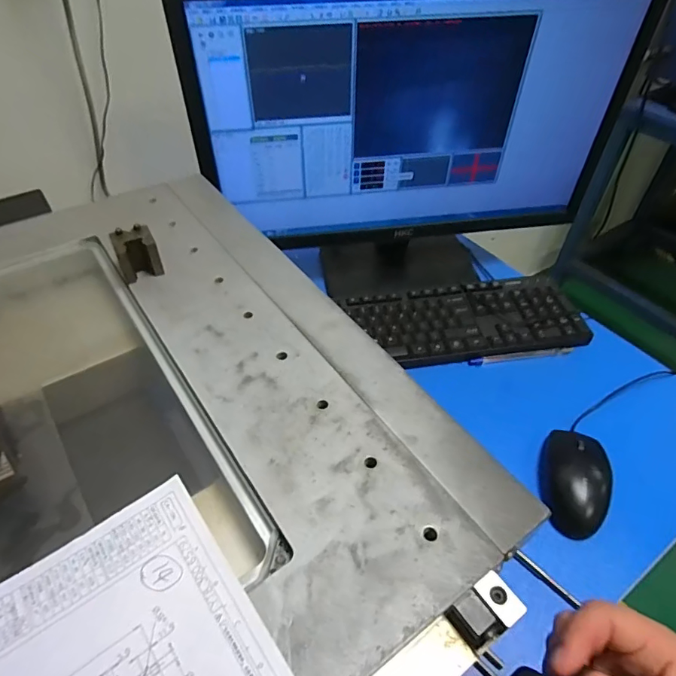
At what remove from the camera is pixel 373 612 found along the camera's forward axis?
0.224 metres

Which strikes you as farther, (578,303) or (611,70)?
(578,303)

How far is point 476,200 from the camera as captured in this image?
633 millimetres

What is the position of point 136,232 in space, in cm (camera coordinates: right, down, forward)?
(-16.0, -8.4, 38.1)

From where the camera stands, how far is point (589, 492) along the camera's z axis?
0.458 metres

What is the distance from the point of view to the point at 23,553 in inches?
9.35

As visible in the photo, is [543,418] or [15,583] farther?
[543,418]

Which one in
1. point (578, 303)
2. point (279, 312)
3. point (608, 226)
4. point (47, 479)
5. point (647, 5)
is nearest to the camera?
point (47, 479)

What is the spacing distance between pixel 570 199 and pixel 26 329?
0.647m

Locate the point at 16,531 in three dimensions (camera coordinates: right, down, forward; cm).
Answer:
(-16.5, 9.9, 24.5)

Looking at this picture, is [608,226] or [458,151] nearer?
[458,151]

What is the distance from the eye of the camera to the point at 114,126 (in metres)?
0.673

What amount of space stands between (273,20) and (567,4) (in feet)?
0.955

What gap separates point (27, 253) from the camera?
0.408 meters

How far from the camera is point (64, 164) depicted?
66.2cm

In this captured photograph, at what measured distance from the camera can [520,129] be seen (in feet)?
1.873

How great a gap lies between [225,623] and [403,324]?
1.466 ft

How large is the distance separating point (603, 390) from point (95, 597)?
1.776 ft

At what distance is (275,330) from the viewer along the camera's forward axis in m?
0.350

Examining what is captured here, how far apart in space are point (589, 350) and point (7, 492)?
600mm

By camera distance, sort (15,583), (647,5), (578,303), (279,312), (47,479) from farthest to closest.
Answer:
(578,303) → (647,5) → (279,312) → (47,479) → (15,583)

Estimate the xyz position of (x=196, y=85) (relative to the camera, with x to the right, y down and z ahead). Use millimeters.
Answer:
(-144, -258, 488)

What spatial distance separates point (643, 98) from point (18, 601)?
1389mm
